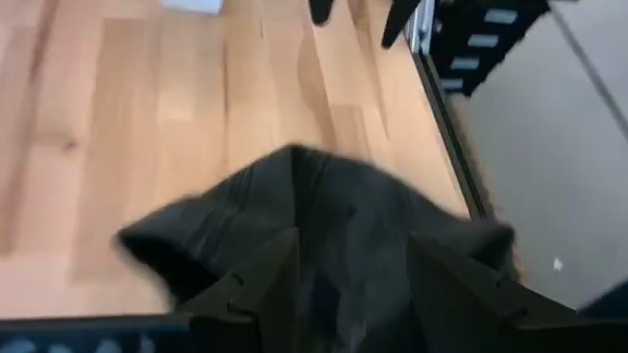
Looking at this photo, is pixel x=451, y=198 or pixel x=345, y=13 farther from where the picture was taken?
Pixel x=345, y=13
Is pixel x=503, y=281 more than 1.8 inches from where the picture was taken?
Yes
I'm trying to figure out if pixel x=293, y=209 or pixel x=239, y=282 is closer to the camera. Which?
Pixel x=239, y=282
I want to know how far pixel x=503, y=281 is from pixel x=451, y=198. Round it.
9 inches
